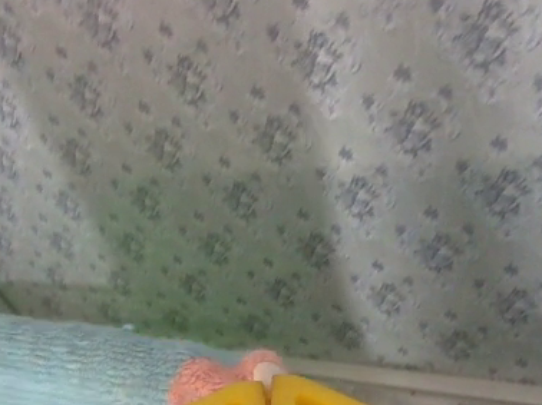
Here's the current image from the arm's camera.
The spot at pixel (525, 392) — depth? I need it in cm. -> 55.1 cm
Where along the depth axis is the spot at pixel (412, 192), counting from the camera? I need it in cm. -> 45.8 cm
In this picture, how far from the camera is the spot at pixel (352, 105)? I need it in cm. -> 42.4 cm
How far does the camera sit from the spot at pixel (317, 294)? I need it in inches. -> 23.1 in
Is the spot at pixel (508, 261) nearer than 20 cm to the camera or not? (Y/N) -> N
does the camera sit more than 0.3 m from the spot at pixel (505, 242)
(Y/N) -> Y
